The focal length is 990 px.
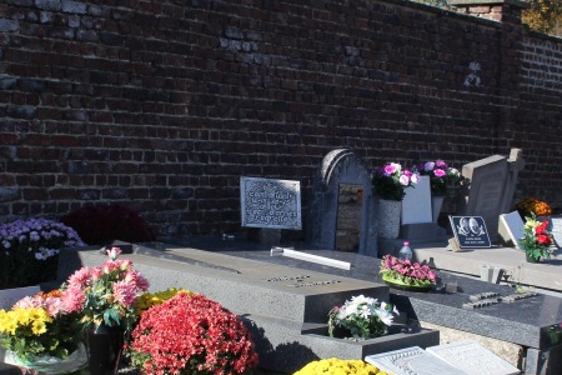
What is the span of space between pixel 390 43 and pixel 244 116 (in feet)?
9.59

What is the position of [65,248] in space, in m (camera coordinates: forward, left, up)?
(7.87, 1.69, -0.48)

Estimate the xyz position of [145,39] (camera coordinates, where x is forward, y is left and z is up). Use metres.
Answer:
(9.37, 1.26, 1.38)

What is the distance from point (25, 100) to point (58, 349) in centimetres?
338

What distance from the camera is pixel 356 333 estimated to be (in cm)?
601

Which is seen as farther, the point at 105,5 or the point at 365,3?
the point at 365,3

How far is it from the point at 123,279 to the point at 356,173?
4.81m

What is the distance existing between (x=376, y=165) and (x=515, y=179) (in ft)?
6.79

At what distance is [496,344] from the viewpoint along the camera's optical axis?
6.51 metres

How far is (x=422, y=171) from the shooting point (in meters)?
12.0

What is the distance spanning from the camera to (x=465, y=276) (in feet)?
26.9

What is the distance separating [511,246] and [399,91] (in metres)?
2.71

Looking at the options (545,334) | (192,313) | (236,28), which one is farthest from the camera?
(236,28)

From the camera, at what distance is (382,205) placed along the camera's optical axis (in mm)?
10951

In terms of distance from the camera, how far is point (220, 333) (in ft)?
16.6

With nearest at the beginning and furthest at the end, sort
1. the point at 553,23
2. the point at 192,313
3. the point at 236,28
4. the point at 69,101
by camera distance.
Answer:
the point at 192,313 → the point at 69,101 → the point at 236,28 → the point at 553,23

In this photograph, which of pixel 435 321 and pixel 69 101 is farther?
pixel 69 101

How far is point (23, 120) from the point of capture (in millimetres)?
8401

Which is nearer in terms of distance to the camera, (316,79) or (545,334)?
(545,334)

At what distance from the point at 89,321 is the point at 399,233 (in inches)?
229

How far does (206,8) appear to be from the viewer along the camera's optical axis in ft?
32.7

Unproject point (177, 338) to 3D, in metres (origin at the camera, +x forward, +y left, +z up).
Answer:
(5.03, 0.52, -0.76)

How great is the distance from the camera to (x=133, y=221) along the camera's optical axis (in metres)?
8.56
